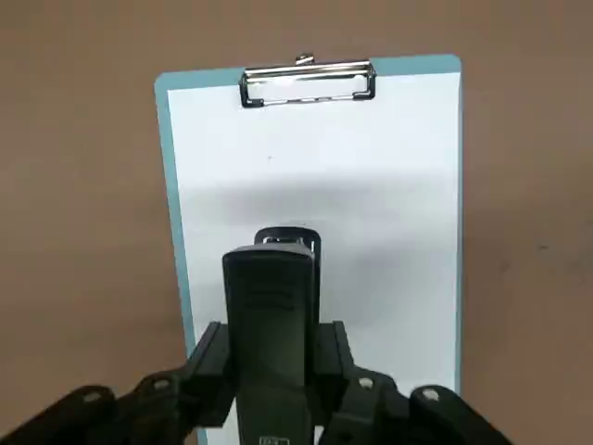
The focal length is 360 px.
Prompt: How far into the scene is the spot at x=128, y=47, counting from the camera? Roughly is fine. Write numbers in words.
Response: Twenty-five centimetres

Prompt: Depth to the paper at x=372, y=186, please. Roughly is fine. Write numbers in words.
Response: Twenty-seven centimetres

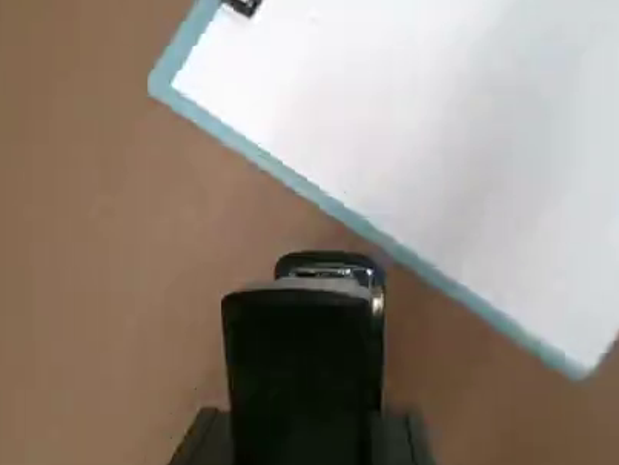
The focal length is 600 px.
Prompt: How far into the scene is the spot at x=499, y=74, counting from the camera? Roughly is fine. Write numbers in words.
Response: Thirty-three centimetres

Prompt: Depth to the spot at x=496, y=13, please. Roughly is fine. Write numbers in words.
Response: Thirty-three centimetres

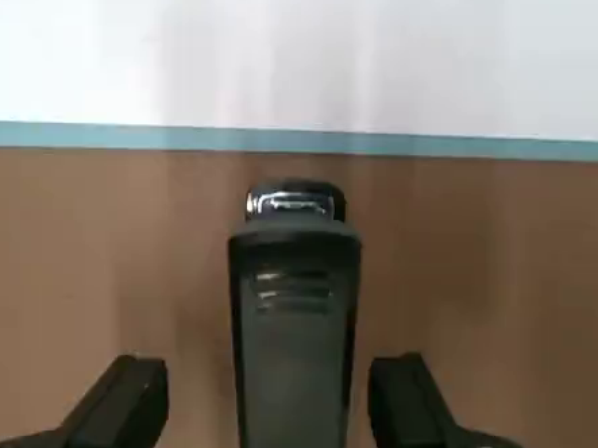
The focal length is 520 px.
Prompt: How far into the scene is the black stapler at x=294, y=333, counting from the camera? Roughly is fine. Write numbers in words.
Response: Fourteen centimetres

Prompt: Depth to the spot at x=547, y=443, please. Roughly is fine. Write numbers in words.
Response: Twenty-three centimetres

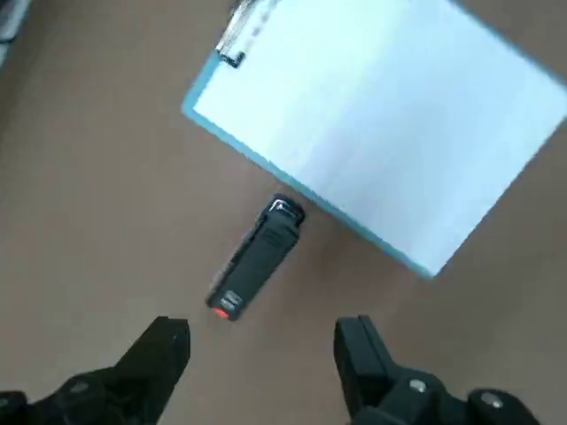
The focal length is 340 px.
Prompt: How far into the scene is the board at x=306, y=187, counting from the camera? Roughly is fine. Write numbers in words.
Response: Thirty-four centimetres

Prompt: Depth to the spot at x=254, y=148, please. Roughly is fine. Write numbers in words.
Response: Thirty-four centimetres

